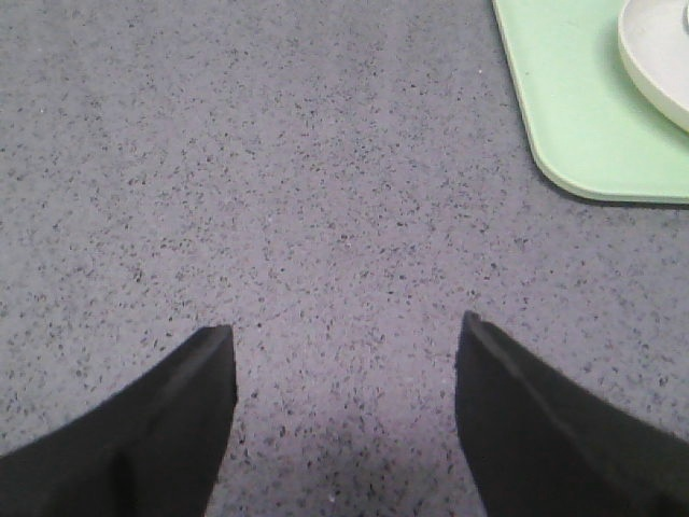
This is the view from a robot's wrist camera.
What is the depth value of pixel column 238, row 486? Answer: About 20.8 cm.
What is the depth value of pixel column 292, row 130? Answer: About 32.4 cm.
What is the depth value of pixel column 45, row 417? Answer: About 22.0 cm.
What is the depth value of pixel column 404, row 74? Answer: About 36.2 cm.
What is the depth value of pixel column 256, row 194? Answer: About 29.4 cm.
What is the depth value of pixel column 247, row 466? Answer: About 21.2 cm.
